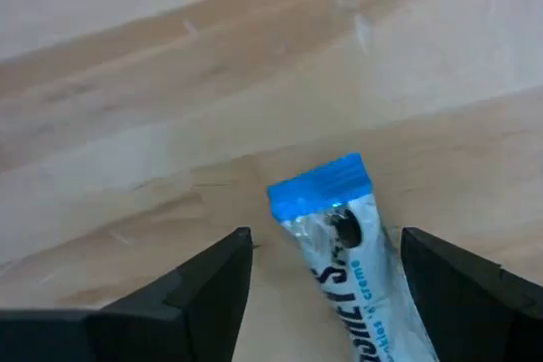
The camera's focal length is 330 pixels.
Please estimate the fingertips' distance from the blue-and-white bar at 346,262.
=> That's about 1.4 cm.
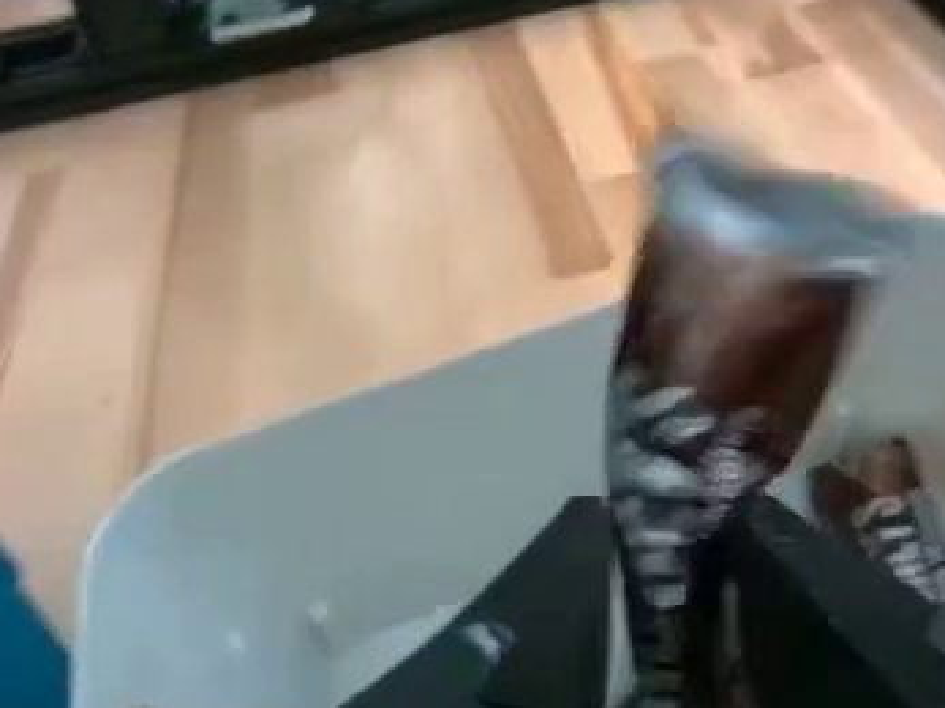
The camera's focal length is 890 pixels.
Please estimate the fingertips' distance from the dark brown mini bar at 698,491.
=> That's about 1.7 cm.
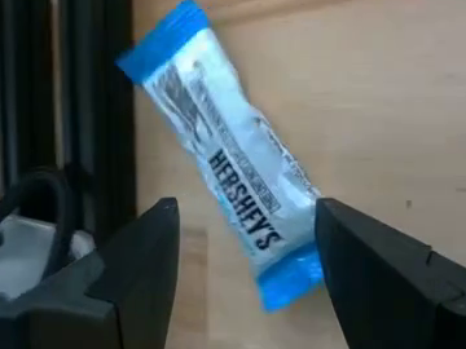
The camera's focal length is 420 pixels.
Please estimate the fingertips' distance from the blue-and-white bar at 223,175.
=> That's about 2.6 cm.
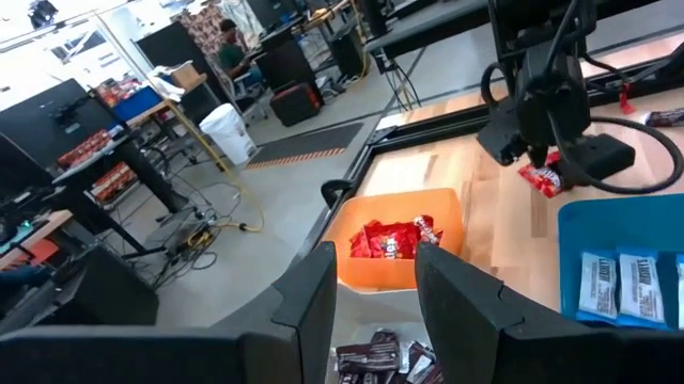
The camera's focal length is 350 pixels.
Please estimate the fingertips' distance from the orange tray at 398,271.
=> That's about 31.8 cm.
